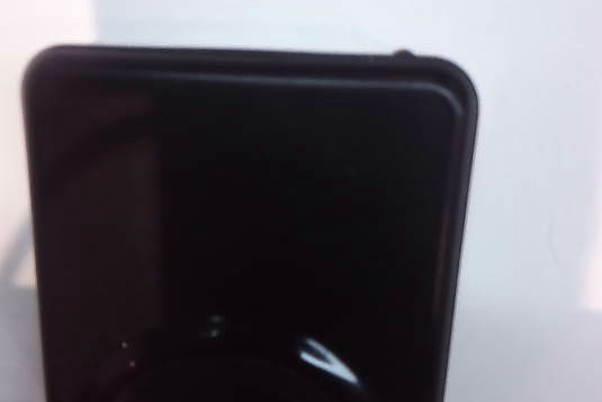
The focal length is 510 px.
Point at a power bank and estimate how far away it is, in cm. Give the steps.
Pixel: (245, 247)
Edge pixels: (38, 270), (457, 269)
Size in pixels = √((457 - 38)² + (270 - 269)²) = 419 px
Actual size ≈ 7.0 cm
Distance = focal length · actual size / size in pixels = 510 · 7.0 / 419 = 8.5 cm
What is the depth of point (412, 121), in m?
0.078
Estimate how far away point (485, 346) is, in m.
0.098
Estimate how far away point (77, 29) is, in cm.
9.0
